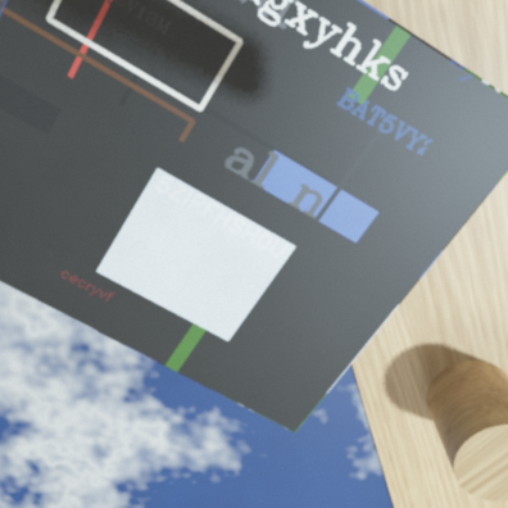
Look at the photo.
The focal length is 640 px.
You point straight at the cylinder after moving 9cm right and 10cm down.
You point straight at the point at (137, 408) after moving 4cm left and 13cm down.
The gripper's remaining advance to be level with the cylinder is 8cm.
The range from the camera to the box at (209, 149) is 21cm.
To be aimed dead at the point at (236, 4), I should move in my camera view up.
In the pointing direction, the distance still to close between the jaws and the point at (137, 408) is 12cm.
The forward offset of the point at (236, 4) from the gripper's fingertips along the gripper's pointing direction is 10cm.
